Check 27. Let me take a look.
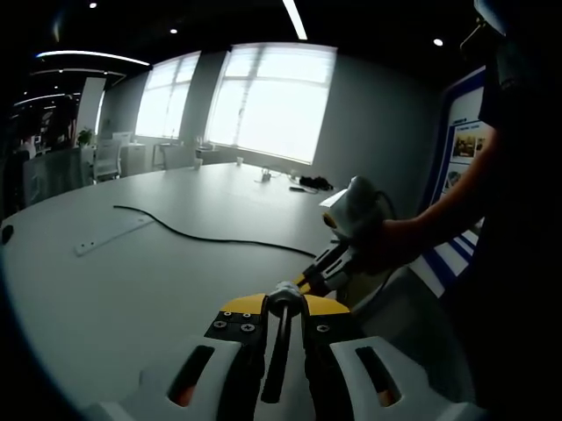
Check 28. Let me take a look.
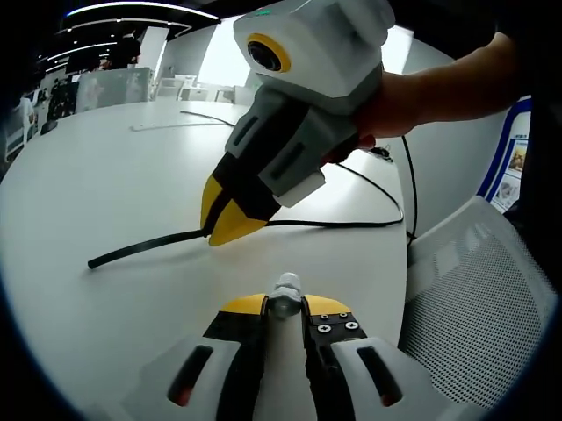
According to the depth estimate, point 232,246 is sixteen centimetres from the camera.
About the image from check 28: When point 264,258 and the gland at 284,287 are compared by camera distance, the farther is point 264,258.
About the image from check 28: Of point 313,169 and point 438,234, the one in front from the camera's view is point 313,169.
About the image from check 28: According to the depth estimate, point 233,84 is three hundred nine centimetres from the camera.
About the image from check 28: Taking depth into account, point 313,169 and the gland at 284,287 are eight centimetres apart.
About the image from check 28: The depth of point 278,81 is nine centimetres.
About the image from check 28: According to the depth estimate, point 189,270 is twelve centimetres from the camera.
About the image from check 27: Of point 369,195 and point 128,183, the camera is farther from point 128,183.
